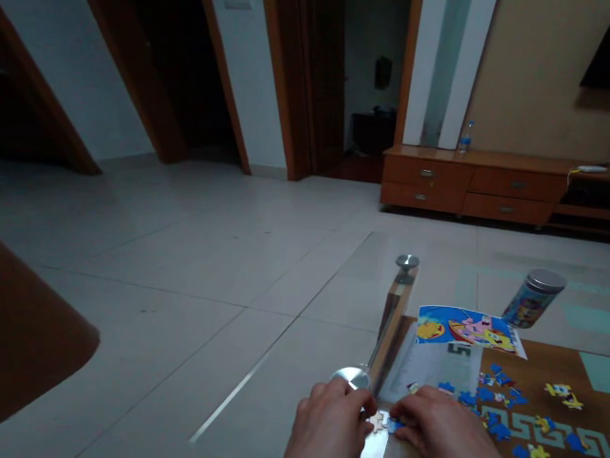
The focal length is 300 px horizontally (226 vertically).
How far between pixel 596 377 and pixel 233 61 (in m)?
2.547

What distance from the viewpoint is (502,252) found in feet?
4.083

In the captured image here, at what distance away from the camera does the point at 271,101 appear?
2.219 m

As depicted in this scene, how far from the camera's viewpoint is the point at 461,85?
156.3cm

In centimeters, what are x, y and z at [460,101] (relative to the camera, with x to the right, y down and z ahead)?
(83.3, -90.5, 159.5)

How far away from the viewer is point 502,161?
5.064ft

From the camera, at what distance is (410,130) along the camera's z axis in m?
1.802

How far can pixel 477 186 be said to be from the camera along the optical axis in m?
1.470

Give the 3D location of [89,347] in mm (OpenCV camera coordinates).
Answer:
(-580, 444, 957)

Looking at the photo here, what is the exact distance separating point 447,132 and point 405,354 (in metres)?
1.660

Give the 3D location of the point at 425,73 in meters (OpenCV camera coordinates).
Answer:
(0.635, -1.061, 1.625)

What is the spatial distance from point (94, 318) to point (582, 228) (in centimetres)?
226.7

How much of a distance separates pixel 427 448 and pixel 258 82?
2445 millimetres

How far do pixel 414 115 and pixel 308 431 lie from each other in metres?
1.946

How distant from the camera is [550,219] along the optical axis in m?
1.382

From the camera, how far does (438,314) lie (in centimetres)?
41.3

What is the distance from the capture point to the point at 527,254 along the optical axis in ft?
3.953

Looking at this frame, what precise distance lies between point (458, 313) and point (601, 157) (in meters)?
1.817
